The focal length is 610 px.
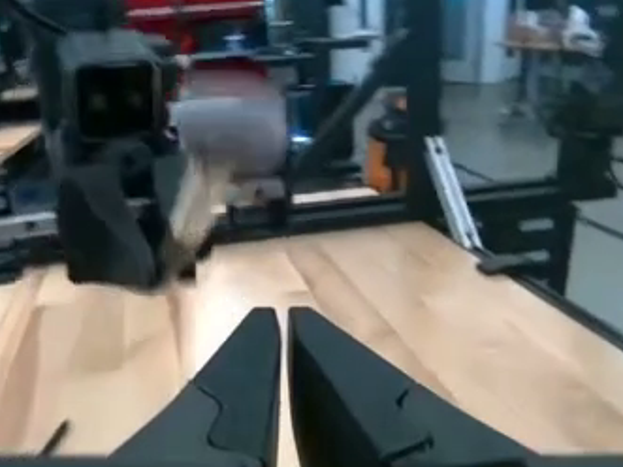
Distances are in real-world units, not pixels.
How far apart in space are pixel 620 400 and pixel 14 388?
1.438ft

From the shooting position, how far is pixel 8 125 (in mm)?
2337

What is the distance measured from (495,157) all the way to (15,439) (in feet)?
12.823

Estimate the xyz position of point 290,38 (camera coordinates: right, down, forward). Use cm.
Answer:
(-14.1, -121.8, 382.7)

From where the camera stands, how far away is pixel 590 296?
100.22 inches

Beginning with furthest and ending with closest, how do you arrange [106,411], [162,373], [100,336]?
[100,336]
[162,373]
[106,411]

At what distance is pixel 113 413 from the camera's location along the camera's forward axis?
42.1 cm

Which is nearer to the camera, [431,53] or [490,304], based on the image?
[490,304]

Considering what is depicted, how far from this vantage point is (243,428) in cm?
6.4

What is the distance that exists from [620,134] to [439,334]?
48.7 centimetres

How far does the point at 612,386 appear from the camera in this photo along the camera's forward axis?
45.4 cm

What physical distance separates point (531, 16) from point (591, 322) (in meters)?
4.494

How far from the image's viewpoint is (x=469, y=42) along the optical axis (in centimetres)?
476.8

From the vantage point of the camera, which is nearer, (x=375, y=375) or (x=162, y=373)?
(x=375, y=375)

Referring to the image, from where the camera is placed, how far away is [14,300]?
60.4cm

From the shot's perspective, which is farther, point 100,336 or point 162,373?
point 100,336

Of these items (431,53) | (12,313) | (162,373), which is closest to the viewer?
(162,373)

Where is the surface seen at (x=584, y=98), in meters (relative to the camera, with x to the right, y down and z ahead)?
(0.347, -0.173, 0.835)

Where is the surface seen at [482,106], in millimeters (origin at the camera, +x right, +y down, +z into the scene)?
(1353, -1024, 5128)

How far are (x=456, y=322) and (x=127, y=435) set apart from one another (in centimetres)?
29.6

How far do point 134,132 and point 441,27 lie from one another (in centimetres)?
53.7

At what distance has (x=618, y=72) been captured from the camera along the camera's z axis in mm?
794

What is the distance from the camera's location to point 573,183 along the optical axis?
0.865 meters
